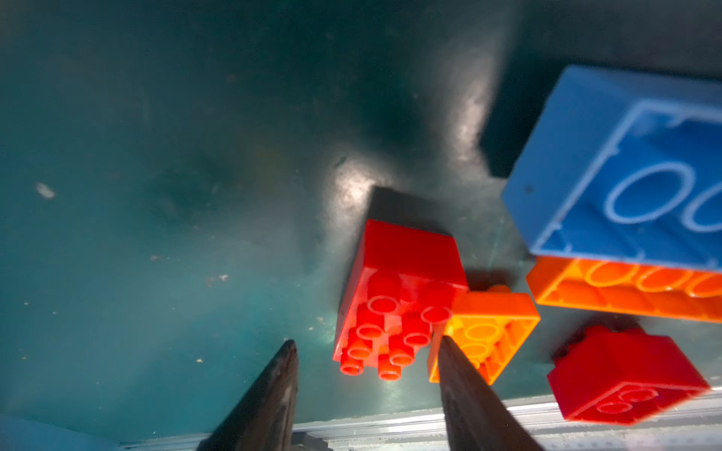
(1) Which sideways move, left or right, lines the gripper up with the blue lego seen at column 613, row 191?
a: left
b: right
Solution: b
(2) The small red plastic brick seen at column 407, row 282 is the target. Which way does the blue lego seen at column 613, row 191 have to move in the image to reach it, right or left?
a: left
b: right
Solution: a
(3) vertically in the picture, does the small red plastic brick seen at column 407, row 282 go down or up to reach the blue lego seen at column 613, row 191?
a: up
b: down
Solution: a
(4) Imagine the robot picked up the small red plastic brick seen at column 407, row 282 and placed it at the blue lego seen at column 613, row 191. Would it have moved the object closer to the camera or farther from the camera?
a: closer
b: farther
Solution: a
